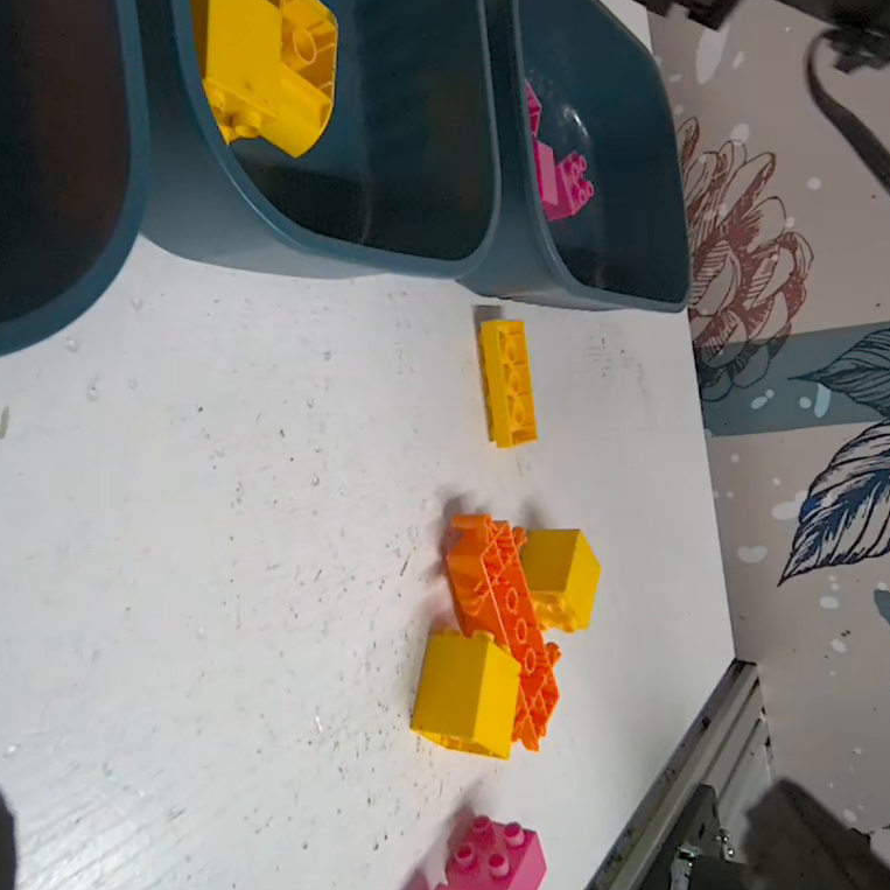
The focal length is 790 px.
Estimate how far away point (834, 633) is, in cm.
74.1
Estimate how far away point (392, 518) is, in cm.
34.6
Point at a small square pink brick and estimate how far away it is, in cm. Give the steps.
Location: (497, 866)
Endpoints: (452, 849), (538, 887)
Apparent span = sqrt((538 - 452)**2 + (887 - 849)**2) = 94 px
True span ~ 3.9 cm
Distance = focal length * true span / apparent span = 790 * 3.9 / 94 = 32.8 cm
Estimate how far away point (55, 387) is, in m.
0.226
